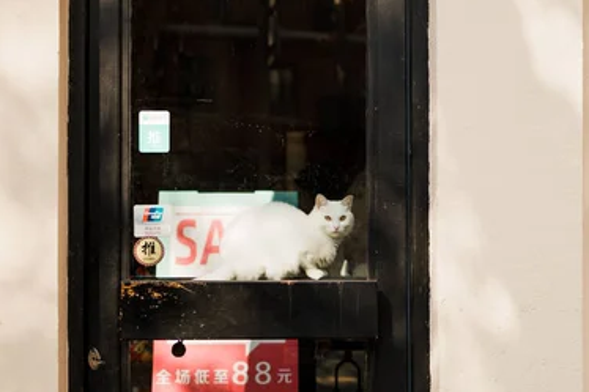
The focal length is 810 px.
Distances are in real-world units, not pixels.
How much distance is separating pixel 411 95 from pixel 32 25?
1476 mm

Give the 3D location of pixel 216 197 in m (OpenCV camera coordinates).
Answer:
(-0.31, 0.01, 3.27)

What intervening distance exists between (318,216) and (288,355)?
0.56 m

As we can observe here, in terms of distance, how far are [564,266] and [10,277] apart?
2.09 m

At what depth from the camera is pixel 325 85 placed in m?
3.27

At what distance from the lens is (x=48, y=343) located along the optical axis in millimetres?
3048

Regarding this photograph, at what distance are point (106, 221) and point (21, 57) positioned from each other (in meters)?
0.70

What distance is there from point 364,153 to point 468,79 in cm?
51

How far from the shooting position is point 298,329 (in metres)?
3.19

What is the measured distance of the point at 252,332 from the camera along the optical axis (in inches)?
125

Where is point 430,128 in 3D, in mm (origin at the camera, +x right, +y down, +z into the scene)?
(535, -266, 3172)

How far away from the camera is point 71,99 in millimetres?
3205

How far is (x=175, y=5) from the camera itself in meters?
3.28

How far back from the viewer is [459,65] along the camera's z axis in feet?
10.1

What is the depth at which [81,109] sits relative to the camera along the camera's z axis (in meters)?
3.21

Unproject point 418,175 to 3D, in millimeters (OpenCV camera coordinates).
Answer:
(491, -81, 3208)

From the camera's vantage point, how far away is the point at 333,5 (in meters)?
3.27

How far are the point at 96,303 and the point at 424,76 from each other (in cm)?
157
